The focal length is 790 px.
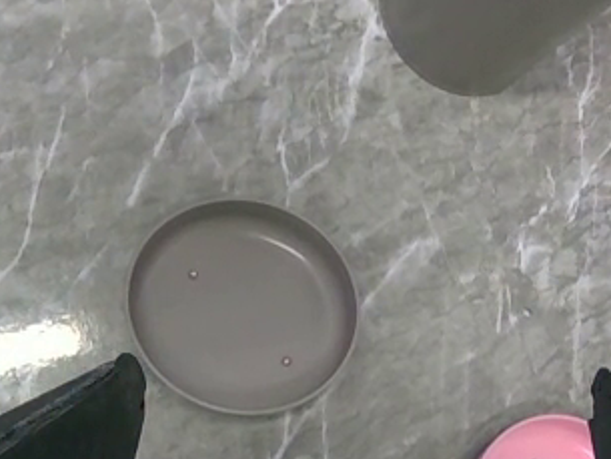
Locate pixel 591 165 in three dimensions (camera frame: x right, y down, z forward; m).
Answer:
(0.183, -0.041, 0.488)

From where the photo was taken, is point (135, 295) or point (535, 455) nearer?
point (135, 295)

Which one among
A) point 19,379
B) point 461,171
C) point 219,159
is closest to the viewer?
point 19,379

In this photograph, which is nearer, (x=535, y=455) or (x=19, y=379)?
(x=19, y=379)

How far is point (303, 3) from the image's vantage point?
459mm

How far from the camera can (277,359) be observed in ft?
1.320

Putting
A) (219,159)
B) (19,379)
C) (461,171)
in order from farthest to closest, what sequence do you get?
(461,171)
(219,159)
(19,379)

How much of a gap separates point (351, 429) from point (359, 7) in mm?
243

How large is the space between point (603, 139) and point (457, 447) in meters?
0.222

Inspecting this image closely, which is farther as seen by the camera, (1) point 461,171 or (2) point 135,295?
(1) point 461,171

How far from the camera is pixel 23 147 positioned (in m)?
0.401

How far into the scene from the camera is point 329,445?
1.328 feet

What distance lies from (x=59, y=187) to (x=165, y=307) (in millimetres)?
78

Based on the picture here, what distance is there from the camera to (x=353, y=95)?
17.87 inches

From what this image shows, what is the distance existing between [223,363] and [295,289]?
0.175 feet

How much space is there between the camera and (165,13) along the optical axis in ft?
1.430

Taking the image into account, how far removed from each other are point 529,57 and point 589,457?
23.1cm

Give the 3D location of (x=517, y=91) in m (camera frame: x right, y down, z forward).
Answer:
(0.133, -0.086, 0.485)

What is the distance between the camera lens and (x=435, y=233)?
0.449 meters

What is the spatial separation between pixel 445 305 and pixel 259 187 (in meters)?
0.123

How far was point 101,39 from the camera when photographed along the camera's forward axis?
1.389ft

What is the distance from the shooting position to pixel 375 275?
0.433 metres

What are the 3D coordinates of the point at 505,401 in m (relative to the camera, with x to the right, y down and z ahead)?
(0.115, 0.099, 0.436)
